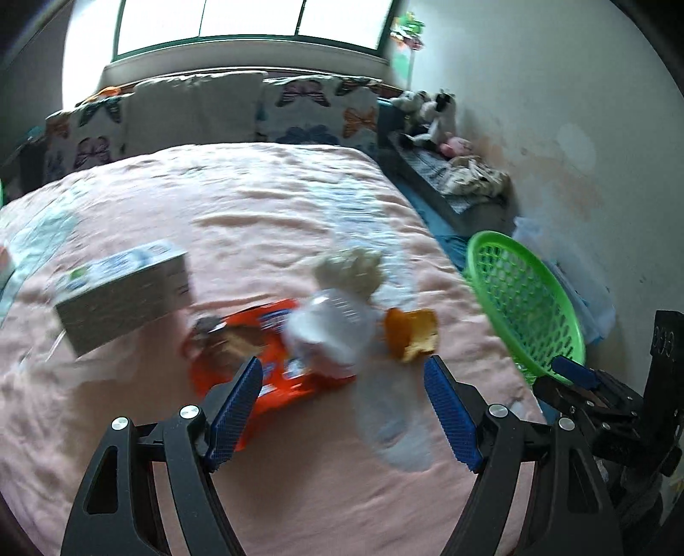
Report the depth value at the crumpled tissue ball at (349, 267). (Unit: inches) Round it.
Around 8 inches.
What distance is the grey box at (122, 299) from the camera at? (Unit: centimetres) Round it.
Its depth is about 12 centimetres.
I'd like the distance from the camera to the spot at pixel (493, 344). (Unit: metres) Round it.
Close to 0.23 metres.
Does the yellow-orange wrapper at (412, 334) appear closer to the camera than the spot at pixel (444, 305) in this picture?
yes
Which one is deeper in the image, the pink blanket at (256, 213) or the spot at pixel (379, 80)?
My answer is the spot at pixel (379, 80).
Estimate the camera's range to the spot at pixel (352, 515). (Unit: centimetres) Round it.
About 12 centimetres from the camera.
